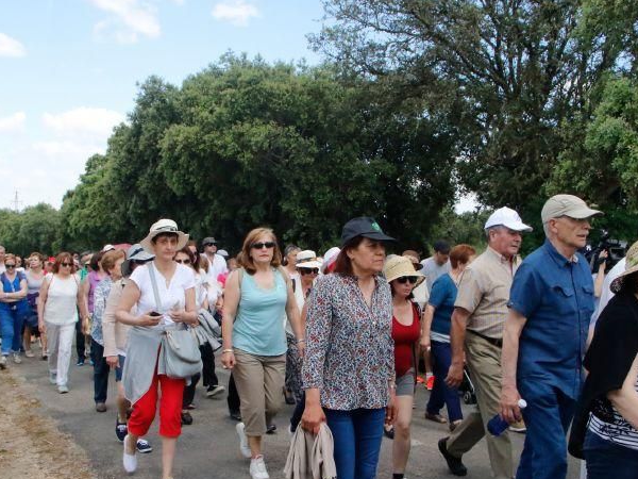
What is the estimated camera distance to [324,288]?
4040 millimetres

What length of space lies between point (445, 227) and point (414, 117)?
27.3 ft

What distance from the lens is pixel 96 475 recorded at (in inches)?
240

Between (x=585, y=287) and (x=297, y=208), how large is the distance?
73.5 ft

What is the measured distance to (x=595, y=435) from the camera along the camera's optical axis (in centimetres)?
329

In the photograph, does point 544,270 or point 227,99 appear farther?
point 227,99

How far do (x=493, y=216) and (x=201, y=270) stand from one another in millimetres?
6287

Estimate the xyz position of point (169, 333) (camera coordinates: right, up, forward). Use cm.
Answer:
(-114, -72, 571)

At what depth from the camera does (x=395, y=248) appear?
95.9 ft

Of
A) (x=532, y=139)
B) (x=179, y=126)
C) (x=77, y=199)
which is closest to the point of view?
(x=532, y=139)

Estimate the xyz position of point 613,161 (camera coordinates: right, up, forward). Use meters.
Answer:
(4.51, 1.20, 11.52)

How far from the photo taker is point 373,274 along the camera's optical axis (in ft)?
13.5

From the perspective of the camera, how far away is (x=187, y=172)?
30480 millimetres

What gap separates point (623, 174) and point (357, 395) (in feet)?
28.1

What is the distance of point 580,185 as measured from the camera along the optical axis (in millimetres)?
13477

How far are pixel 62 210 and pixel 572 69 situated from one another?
64638 millimetres

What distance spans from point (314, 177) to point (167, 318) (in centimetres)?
2054

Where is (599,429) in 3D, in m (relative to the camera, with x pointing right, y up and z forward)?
(1.23, -0.84, 3.26)

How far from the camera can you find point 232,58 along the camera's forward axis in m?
33.7

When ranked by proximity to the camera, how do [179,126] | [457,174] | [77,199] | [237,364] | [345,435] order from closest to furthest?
[345,435] → [237,364] → [457,174] → [179,126] → [77,199]

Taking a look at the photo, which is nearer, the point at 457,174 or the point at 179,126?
the point at 457,174

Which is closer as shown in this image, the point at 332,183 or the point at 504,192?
the point at 504,192

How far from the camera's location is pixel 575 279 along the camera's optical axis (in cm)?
422
